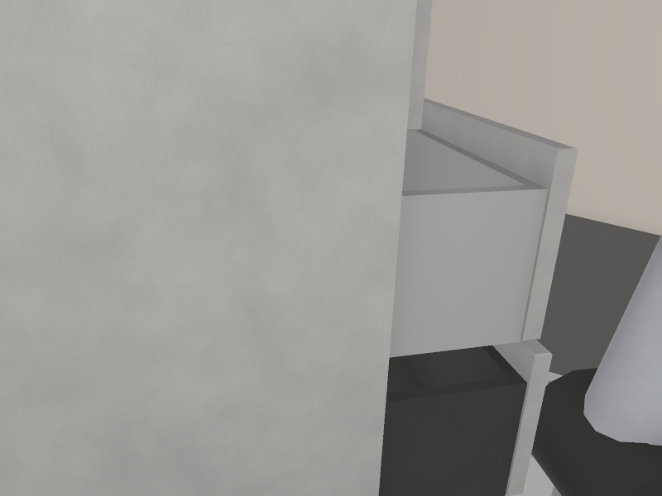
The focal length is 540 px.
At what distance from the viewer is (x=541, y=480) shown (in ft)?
1.811

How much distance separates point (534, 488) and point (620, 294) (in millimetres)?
2073

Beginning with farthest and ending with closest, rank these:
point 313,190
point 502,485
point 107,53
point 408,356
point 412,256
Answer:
1. point 408,356
2. point 502,485
3. point 412,256
4. point 313,190
5. point 107,53

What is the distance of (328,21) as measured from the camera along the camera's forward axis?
0.213 metres

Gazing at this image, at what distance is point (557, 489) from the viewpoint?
39.7 cm

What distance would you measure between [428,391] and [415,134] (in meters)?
0.205

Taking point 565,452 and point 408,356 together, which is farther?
point 408,356

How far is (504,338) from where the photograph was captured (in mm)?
314

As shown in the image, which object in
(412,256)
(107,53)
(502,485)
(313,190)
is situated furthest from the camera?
(502,485)

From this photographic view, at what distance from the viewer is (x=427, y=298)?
0.953 feet

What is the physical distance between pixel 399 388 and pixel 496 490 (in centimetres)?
12.5

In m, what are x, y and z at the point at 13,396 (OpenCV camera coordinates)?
(-0.142, 0.066, 0.241)

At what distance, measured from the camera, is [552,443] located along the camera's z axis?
1.301 feet

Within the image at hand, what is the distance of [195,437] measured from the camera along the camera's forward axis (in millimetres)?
273

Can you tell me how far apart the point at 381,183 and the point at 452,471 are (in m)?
0.208

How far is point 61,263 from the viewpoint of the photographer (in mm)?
224

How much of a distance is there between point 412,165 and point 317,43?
236 millimetres

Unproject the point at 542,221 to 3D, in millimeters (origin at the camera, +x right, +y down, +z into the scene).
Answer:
(113, -14, 289)

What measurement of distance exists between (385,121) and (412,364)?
0.317 metres

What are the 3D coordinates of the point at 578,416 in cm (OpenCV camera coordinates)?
(17.8, 12.1, 38.8)

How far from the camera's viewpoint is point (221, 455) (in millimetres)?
281

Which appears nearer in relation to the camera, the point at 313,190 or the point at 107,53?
the point at 107,53
